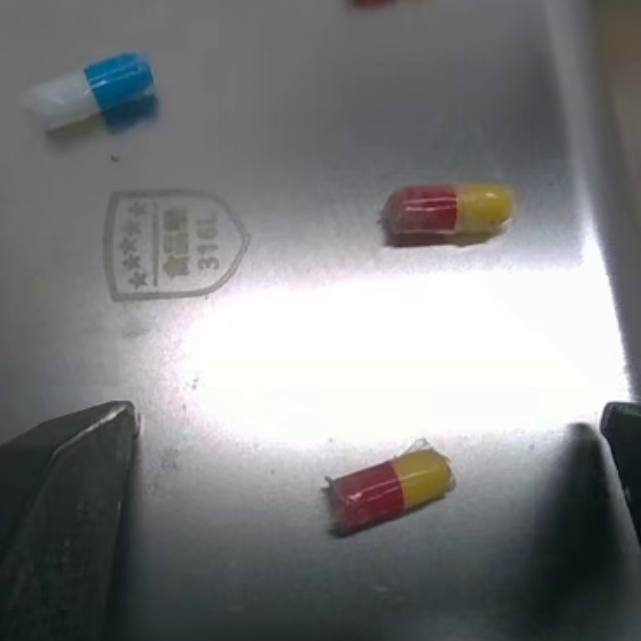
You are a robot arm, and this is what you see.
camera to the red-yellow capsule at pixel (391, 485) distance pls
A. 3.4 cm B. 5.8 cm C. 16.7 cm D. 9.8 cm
D.

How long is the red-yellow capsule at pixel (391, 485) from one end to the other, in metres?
0.019 m

